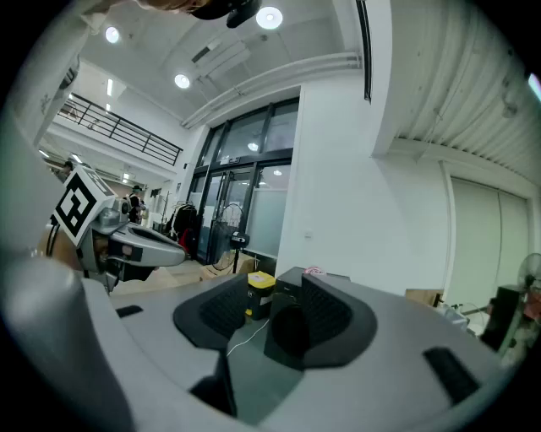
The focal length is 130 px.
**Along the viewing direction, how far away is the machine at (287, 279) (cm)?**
98.4 cm, roughly.

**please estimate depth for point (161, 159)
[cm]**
Depth: 381.3 cm.

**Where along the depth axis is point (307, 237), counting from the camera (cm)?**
Maybe 163.2 cm.

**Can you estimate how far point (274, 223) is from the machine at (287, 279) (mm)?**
Close to 1333 mm.

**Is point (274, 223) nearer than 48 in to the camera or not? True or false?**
False

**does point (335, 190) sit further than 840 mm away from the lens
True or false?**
True

